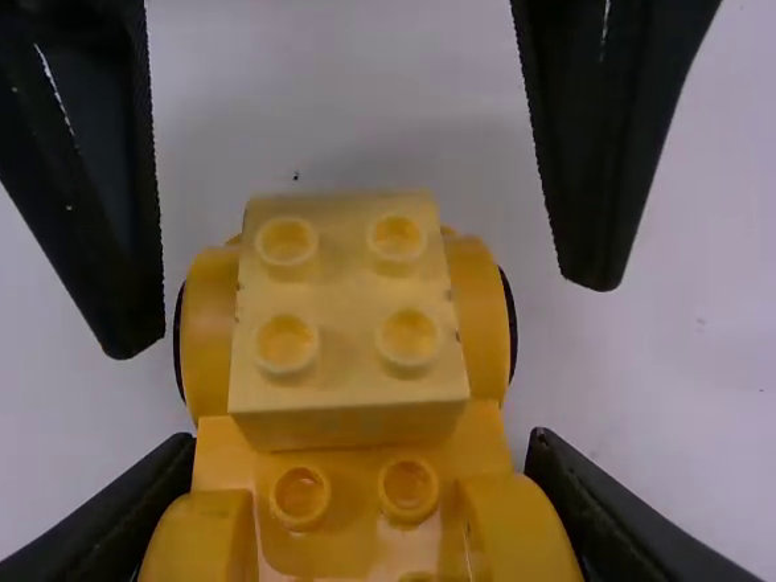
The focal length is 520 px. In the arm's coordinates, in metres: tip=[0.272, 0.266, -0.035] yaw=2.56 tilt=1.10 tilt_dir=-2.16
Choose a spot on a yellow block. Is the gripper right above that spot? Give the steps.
Yellow block: at (348, 357)
Spot straight below the gripper: (360, 460)
Offset right in the picture ≈ -0.002 m
Offset up in the picture ≈ 0.005 m
Picture right, in the arm's axes = (cos(yaw), sin(yaw)) = (cos(2.56), sin(2.56)) = (-0.836, 0.549)
Picture up, in the arm's axes = (-sin(yaw), cos(yaw)) = (-0.549, -0.836)
Move = offset right × picture right + offset up × picture up = -0.002 × (-0.836, 0.549) + 0.005 × (-0.549, -0.836) = (-0.001, -0.005) m
Target = tip + move = (0.272, 0.266) + (-0.001, -0.005) = (0.271, 0.261) m
Distance to move = √((-0.001)² + (-0.005)²) = 0.005 m
Lined up (within 0.02 m)? 0.005 < 0.02, so yes
